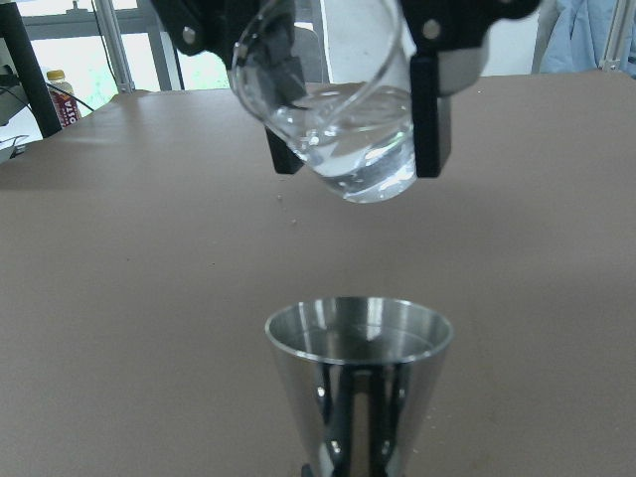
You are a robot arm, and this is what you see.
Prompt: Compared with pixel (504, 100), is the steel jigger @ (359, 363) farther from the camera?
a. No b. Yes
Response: a. No

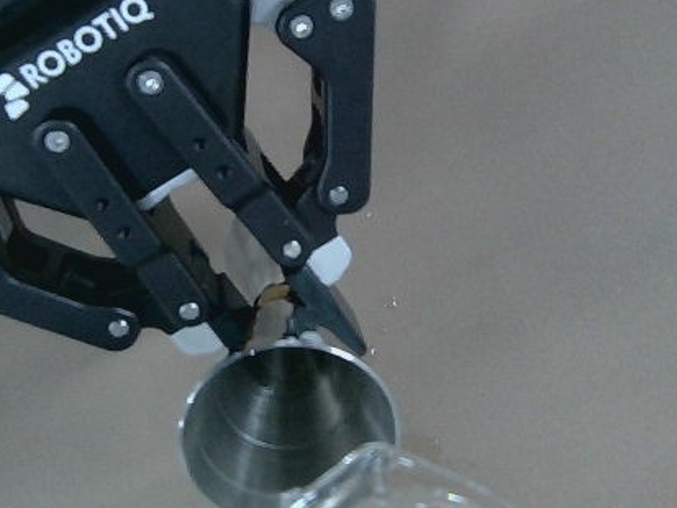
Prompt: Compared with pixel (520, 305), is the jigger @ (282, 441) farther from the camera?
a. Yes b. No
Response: b. No

